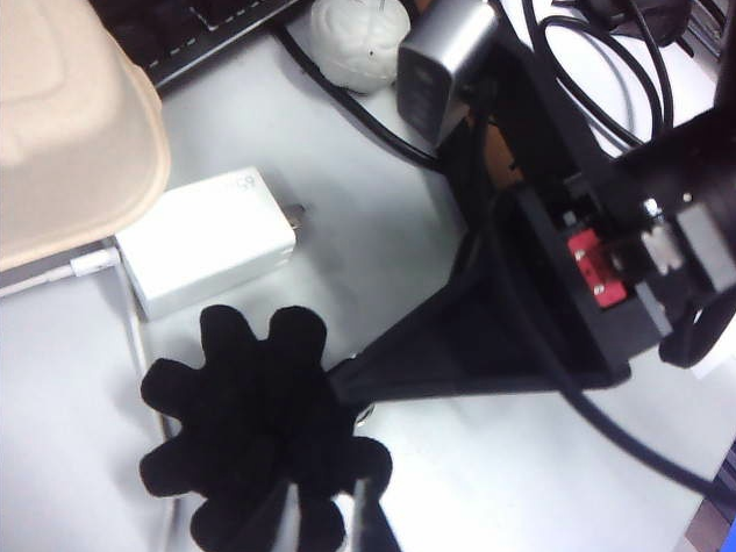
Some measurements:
Operator: Would you say the point at x=251, y=303 sits under 51 centimetres away from the camera?
Robot: yes
Operator: Which one is more distant from the lens: the point at x=391, y=277 or the point at x=577, y=308? Use a full sentence.
Robot: Of the point at x=391, y=277 and the point at x=577, y=308, the one farther from the camera is the point at x=391, y=277.
Operator: Tell me the distance from the viewpoint to the point at x=116, y=255. Use a full sentence.
Robot: In this image, the depth of the point at x=116, y=255 is roughly 21.8 centimetres.
Operator: Quick one: depth of the point at x=371, y=140? Use a full sentence.
Robot: In camera coordinates, the point at x=371, y=140 has a depth of 31.1 centimetres.
Operator: So how far is the point at x=371, y=140 from the point at x=391, y=277? Use a full sentence.
Robot: In the real scene, the point at x=371, y=140 and the point at x=391, y=277 are separated by 8.8 centimetres, point to point.
Operator: At what distance from the camera does the point at x=356, y=194 appear? Use a full sentence.
Robot: From where the picture was taken, the point at x=356, y=194 is about 29.2 centimetres away.
